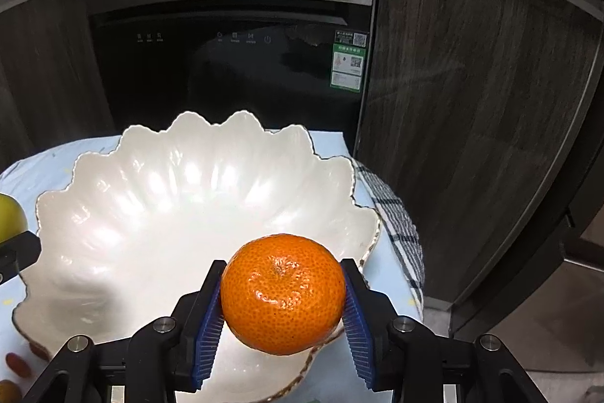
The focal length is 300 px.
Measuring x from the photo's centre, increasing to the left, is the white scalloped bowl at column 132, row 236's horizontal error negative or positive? positive
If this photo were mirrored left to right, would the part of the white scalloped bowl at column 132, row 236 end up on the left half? no
